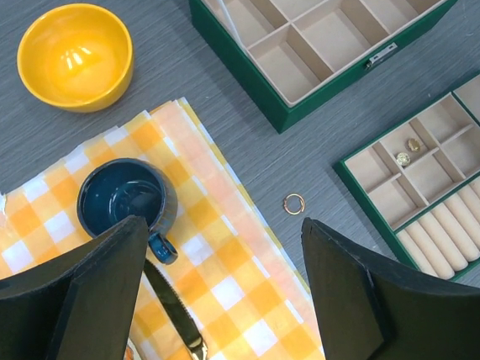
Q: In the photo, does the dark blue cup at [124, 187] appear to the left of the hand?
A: Yes.
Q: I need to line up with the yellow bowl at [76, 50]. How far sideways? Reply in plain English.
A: Compared with the fingertips, the yellow bowl at [76, 50] sits off to the side by 0.16 m to the left.
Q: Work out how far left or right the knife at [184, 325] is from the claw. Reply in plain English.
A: I need to move sideways to line up with the knife at [184, 325], and the move is 0.04 m to the left.
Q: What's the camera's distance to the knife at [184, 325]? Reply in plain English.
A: The knife at [184, 325] sits 0.32 m from the camera.
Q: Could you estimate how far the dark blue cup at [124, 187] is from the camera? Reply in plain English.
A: The dark blue cup at [124, 187] lies at roughly 0.34 m from the camera.
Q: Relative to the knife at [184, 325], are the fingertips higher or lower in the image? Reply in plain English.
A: In the image, the fingertips appear higher than the knife at [184, 325].
